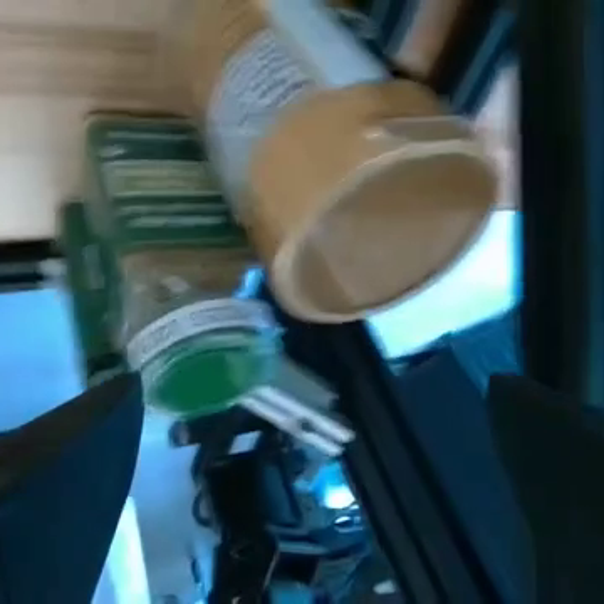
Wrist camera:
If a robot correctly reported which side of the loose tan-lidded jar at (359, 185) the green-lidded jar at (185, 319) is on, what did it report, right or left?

left

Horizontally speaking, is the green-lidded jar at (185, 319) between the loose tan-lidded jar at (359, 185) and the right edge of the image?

no

